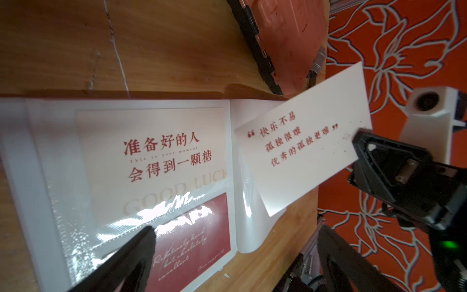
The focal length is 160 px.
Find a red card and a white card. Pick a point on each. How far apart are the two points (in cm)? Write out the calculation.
Red card: pixel (193, 238), depth ≈ 20.9 cm
White card: pixel (295, 142), depth ≈ 17.2 cm
Difference in the image plane ≈ 16.4 cm
Depth difference = 20.9 − 17.2 = 3.7 cm
Total distance = √(difference in the image plane² + depth difference²) = √(16.4² + 3.7²) = 16.8 cm
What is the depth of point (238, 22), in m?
0.235
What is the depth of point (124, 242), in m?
0.156
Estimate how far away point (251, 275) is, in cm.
32.5
